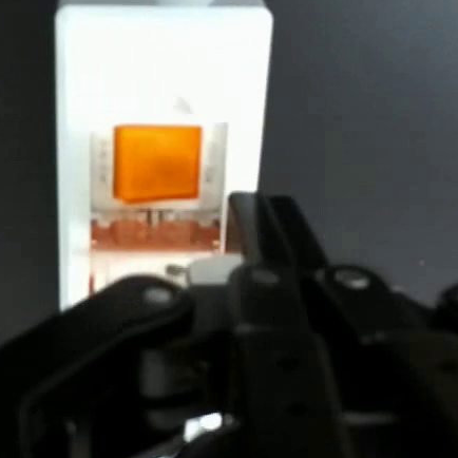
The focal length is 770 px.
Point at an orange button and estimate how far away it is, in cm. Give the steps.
Location: (158, 161)
Opposite edges: (113, 164), (201, 164)
Size in pixels = 201 - 113 = 88 px
Real size ≈ 2.1 cm
Depth = focal length · real size / size in pixels = 770 · 2.1 / 88 = 18.4 cm
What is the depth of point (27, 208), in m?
0.23
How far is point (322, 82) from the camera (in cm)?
22.0
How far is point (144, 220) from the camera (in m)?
0.19
